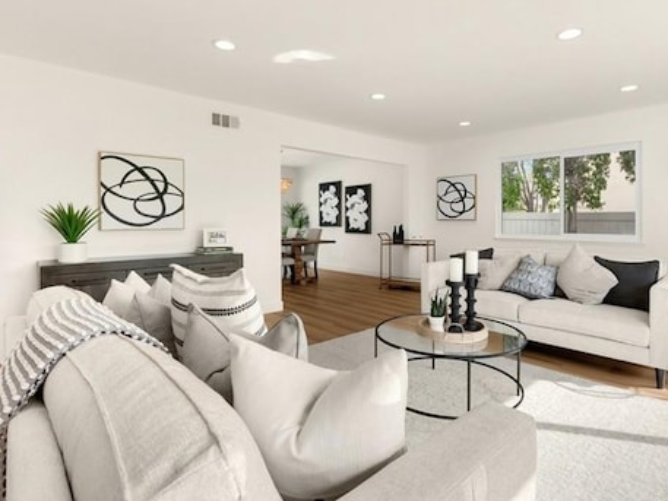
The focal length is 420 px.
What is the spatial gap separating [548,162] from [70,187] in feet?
18.3

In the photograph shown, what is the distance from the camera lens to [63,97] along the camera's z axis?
12.1ft

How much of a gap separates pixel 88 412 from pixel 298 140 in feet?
15.7

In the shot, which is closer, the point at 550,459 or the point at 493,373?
the point at 550,459

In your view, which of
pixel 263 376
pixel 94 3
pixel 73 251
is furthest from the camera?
pixel 73 251

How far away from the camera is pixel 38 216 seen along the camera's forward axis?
144 inches

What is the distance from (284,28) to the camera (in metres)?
2.77

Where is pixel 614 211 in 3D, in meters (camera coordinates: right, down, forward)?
(3.49, -0.49, 4.92)

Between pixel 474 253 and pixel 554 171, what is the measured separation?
148 inches

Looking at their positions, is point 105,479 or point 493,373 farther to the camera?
point 493,373

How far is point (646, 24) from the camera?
253 cm

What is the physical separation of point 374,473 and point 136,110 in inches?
165

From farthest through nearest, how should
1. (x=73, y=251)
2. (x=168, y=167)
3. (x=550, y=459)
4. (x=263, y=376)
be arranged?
1. (x=168, y=167)
2. (x=73, y=251)
3. (x=550, y=459)
4. (x=263, y=376)

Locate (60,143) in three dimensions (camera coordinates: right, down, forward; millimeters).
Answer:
(-2327, -925, 3706)

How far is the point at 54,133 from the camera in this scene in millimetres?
3672

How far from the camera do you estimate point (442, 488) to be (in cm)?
73

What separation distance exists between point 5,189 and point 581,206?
6.09m

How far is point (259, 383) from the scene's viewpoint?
2.78ft

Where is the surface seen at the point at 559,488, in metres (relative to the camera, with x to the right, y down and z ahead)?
(0.97, 1.01, 1.78)

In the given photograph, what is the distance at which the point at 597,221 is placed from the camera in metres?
5.07

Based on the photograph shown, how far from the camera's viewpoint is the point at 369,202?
8372mm

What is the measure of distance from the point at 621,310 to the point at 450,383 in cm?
148

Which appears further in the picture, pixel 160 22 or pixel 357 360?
pixel 357 360
